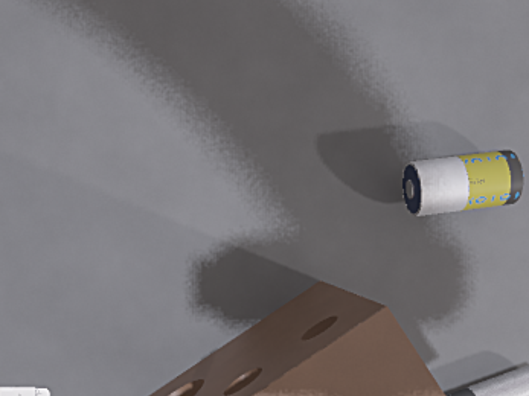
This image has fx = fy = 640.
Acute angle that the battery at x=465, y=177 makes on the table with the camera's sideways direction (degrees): 7
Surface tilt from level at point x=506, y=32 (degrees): 0
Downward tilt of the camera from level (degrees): 83
